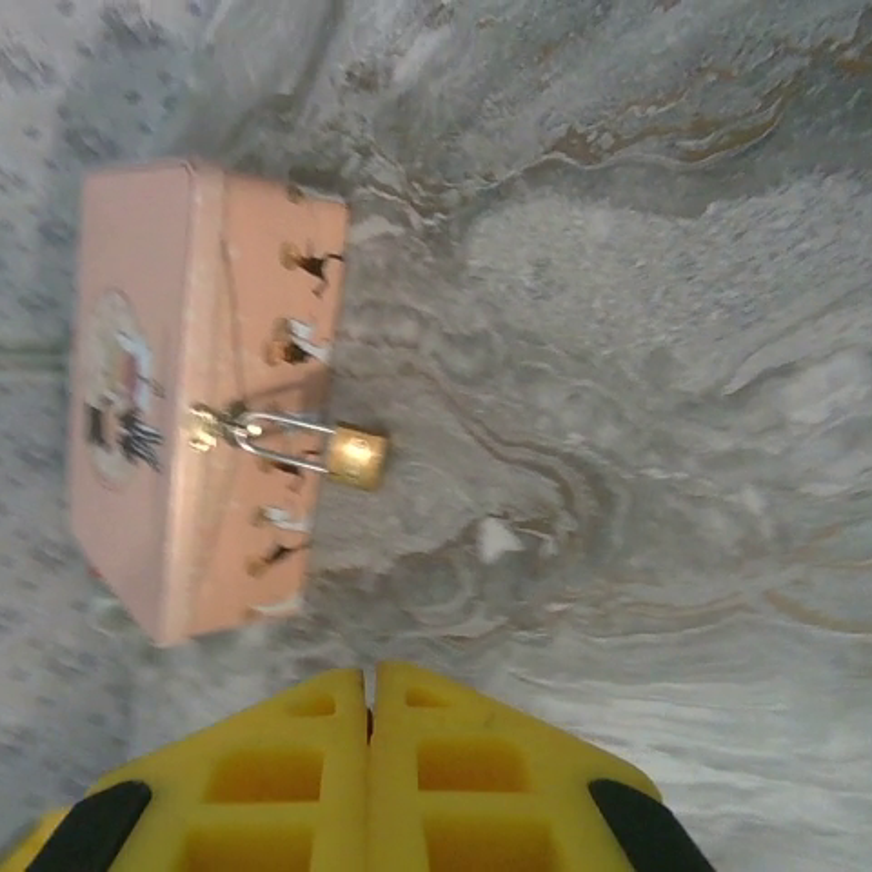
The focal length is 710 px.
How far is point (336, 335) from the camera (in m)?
0.38
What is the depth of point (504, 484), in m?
0.29
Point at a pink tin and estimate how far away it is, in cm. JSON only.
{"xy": [206, 391], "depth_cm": 33.8}
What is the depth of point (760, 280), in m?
0.21
